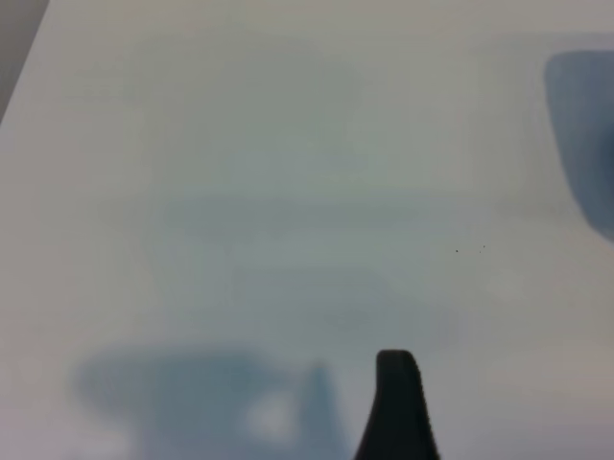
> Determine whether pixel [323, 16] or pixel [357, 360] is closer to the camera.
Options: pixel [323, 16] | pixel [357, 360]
pixel [357, 360]
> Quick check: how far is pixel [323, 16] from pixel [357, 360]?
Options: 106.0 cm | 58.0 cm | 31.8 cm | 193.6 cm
31.8 cm
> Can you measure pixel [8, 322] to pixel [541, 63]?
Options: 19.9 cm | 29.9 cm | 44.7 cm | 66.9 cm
44.7 cm
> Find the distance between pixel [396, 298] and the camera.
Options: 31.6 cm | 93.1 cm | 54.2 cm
31.6 cm
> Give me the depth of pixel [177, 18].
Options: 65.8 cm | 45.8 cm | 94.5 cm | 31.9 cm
45.8 cm
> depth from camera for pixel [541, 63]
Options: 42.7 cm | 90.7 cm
42.7 cm
